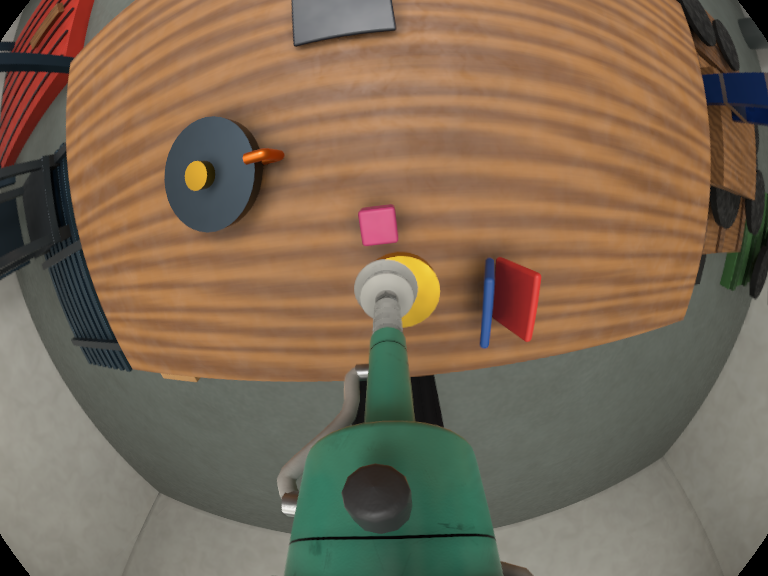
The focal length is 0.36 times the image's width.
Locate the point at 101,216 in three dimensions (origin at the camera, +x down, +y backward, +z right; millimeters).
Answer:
(-164, -375, -648)

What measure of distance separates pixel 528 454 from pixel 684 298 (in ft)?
7.241

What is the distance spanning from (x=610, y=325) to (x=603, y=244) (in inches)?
8.09

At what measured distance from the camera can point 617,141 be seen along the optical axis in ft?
1.034

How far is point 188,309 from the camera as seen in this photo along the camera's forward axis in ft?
1.519

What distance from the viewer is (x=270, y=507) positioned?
2637mm

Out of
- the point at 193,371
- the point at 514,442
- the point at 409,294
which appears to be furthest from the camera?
the point at 514,442

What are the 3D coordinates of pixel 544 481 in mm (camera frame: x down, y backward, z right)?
(2295, -2297, 1903)

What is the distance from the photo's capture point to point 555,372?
1.546m

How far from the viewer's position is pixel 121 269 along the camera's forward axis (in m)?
0.428

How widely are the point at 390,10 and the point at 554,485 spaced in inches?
166.67

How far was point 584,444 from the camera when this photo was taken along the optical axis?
78.83 inches

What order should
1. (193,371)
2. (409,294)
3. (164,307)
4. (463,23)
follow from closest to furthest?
1. (409,294)
2. (463,23)
3. (164,307)
4. (193,371)

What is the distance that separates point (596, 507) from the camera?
2.669 meters

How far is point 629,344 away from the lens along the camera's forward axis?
4.834ft

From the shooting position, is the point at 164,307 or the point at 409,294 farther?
the point at 164,307

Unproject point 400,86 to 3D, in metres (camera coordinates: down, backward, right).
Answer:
(-0.282, -0.313, 0.023)

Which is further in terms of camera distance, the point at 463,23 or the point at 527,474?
the point at 527,474

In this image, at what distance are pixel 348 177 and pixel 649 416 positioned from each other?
4035mm

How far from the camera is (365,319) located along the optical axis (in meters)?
0.461

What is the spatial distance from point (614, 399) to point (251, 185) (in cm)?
290.5

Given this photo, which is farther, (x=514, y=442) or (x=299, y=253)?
(x=514, y=442)

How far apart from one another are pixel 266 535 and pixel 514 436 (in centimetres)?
461.4
